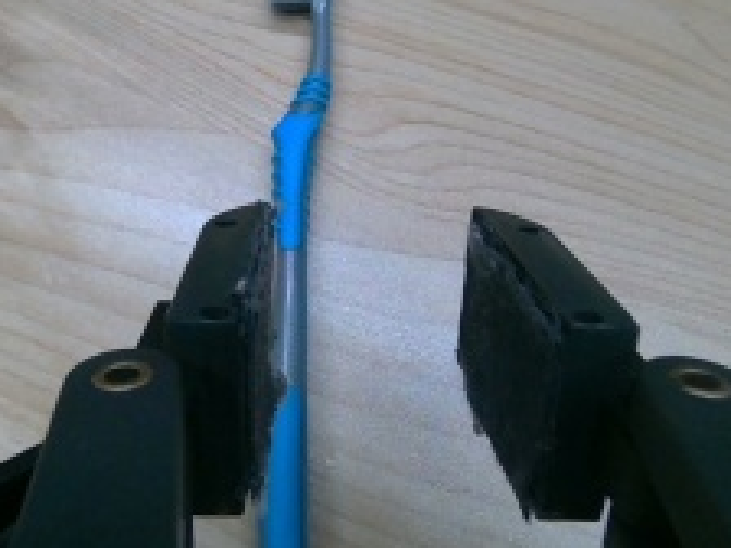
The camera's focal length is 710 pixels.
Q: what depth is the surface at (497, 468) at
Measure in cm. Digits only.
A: 15.0
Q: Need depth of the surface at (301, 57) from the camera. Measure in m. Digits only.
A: 0.192
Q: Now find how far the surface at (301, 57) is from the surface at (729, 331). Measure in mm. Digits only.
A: 126
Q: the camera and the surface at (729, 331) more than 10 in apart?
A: no
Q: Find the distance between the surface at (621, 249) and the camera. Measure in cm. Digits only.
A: 17.5
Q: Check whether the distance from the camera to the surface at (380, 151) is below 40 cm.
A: yes
